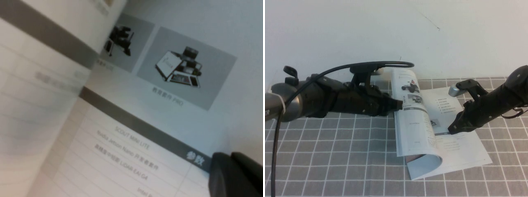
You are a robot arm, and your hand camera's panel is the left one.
How much farther the surface at [246, 50] is than the surface at [247, 164] from the camera: 2.1 centimeters.
The printed page near [164, 102] has a depth from the camera of 13.1 centimeters.
Straight-line distance, the surface at [193, 67] to the surface at [246, 50]: 2.6 centimeters.
Seen from the camera, the surface at [131, 125] lies at a depth of 13.6 centimeters.
Seen from the camera, the surface at [193, 67] lies at a depth of 12.8 centimeters.
From the viewpoint of this photo, the surface at [127, 184] is 13.5 centimeters away.
